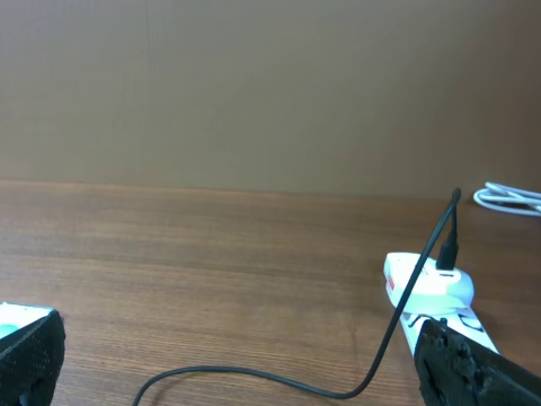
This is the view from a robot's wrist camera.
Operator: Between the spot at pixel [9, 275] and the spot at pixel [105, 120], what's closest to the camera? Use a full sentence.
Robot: Between the spot at pixel [9, 275] and the spot at pixel [105, 120], the one closer to the camera is the spot at pixel [9, 275].
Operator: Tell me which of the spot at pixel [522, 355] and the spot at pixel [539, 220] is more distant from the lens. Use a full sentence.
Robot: In terms of distance to the camera, between the spot at pixel [522, 355] and the spot at pixel [539, 220] the larger belongs to the spot at pixel [539, 220].
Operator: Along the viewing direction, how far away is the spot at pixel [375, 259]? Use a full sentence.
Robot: The spot at pixel [375, 259] has a depth from the camera of 0.467 m.
